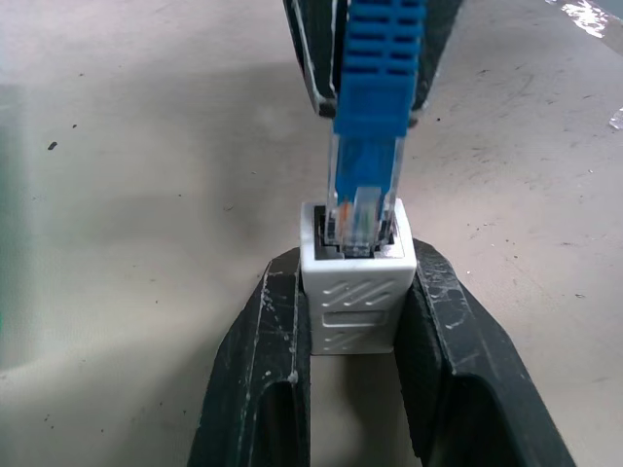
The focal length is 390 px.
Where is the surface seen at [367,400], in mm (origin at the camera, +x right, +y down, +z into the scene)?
(12, 36, 83)

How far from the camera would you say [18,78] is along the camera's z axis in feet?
0.51

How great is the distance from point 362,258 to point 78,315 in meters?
0.07

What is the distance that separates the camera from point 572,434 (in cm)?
7.8

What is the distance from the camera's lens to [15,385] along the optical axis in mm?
86

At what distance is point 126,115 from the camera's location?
5.58 inches

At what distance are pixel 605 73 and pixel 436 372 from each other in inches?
6.35

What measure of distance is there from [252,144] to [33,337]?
8.3 centimetres

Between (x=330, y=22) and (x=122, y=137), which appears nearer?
(x=330, y=22)

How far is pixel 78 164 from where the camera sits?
12.7 centimetres

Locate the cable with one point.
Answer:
[375,79]

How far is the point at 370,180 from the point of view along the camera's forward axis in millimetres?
65

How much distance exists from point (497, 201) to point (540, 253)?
0.02 m

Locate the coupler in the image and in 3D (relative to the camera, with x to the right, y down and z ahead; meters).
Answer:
(355, 293), at (0.009, 0.011, 0.075)

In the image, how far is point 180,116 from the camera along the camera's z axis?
0.14 metres

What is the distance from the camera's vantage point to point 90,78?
0.16 m

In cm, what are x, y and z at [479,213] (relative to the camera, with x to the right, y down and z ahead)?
(4.9, -0.6, 11.3)

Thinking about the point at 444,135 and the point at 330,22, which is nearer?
the point at 330,22

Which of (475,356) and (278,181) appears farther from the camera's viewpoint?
(278,181)
